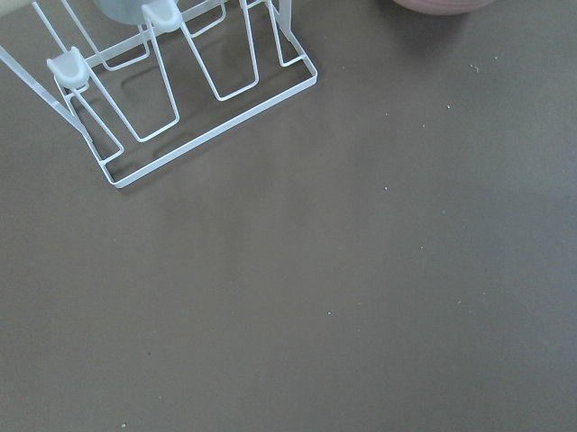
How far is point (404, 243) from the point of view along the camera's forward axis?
397 mm

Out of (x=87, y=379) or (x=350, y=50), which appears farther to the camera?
(x=350, y=50)

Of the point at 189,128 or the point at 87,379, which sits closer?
the point at 87,379

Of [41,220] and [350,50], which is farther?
[350,50]

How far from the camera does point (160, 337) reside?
372 millimetres

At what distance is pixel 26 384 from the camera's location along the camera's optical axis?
360 millimetres

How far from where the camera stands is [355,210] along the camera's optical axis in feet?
1.318

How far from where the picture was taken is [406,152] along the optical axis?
1.362 ft

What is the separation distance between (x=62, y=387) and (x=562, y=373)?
0.444 metres

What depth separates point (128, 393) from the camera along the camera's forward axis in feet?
1.186

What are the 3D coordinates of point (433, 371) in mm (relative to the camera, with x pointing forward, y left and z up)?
(375, -129, -137)

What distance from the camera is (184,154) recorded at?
40.7 cm

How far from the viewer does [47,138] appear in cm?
40.5

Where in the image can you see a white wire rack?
(179, 98)

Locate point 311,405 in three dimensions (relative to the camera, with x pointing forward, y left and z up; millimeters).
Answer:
(365, -20, -163)

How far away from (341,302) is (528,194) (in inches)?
8.45

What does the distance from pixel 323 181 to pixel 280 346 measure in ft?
0.523

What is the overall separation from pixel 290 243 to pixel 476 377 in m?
0.205
